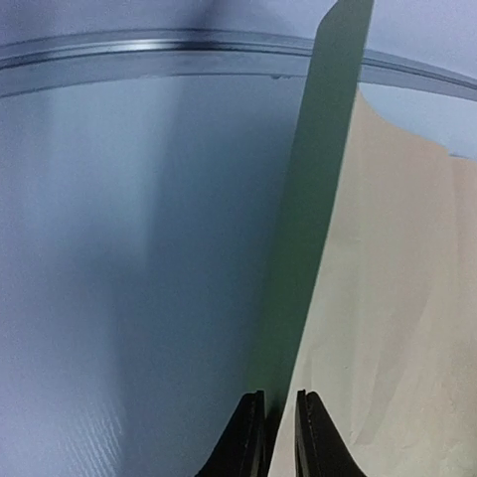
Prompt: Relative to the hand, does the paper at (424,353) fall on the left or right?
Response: right

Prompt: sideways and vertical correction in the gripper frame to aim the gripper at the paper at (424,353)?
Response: 11 cm to the right, 10 cm down

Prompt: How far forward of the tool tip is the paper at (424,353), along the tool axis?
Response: about 11 cm

